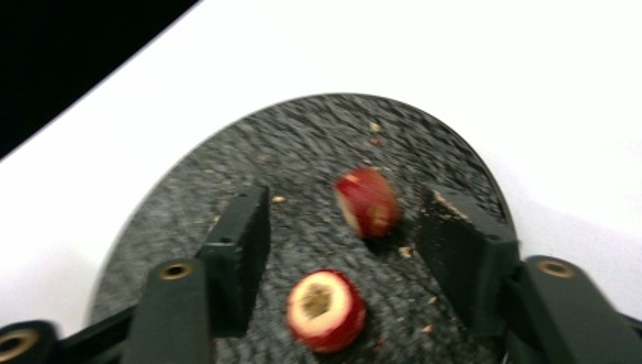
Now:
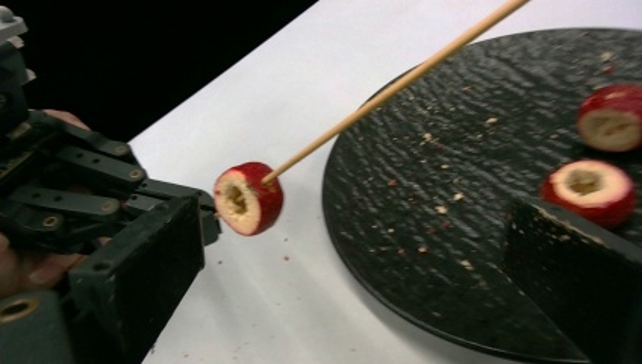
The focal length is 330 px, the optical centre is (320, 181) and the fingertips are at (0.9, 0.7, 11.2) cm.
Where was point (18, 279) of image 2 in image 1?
out of view
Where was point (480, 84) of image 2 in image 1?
[275, 147]
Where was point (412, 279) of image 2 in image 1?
out of view
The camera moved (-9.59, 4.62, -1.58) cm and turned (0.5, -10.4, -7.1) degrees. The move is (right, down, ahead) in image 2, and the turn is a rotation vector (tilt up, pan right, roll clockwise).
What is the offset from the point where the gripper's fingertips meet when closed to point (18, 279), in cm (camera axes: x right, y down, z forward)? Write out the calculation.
Match in image 1: out of view, so can't triangulate
Depth ≈ 16.6 cm
Right of the camera = (x - centre x) × depth / focal length = (18 - 320) × 16.6 / 330 = -15.2 cm
Down from the camera = (y - centre y) × depth / focal length = (279 - 181) × 16.6 / 330 = 4.9 cm
From the fingertips = (right, down, depth) - fingertips = (-15.2, 4.9, 16.6) - (0.9, 0.7, 11.2) = (-16.1, 4.2, 5.4) cm
Between the fingers? no
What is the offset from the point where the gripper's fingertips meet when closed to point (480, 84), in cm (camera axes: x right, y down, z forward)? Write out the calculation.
Match in image 1: (275, 147)
Lens distortion: small
Corrected for the turn = (275, 147) rotated by (-0.5, 10.4, 7.1) degrees = (339, 149)
Parallax in x = 339 - 480 = -141 px
Pixels from centre = 339 - 320 = 19 px
Depth = (focal length × move right - pixels from centre × move ahead) / parallax = (330 × (-9.59) - 19 × (-1.58)) / (-141) = (-3164.7 - (-30.02)) / (-141) = -3134.68 / (-141) = 22.2 cm
Right of the camera ≈ 10.9 cm
Down from the camera ≈ -6.6 cm
From the fingertips = (right, down, depth) - fingertips = (10.9, -6.6, 22.2) - (0.9, 0.7, 11.2) = (10.0, -7.3, 11.0) cm
Between the fingers? no
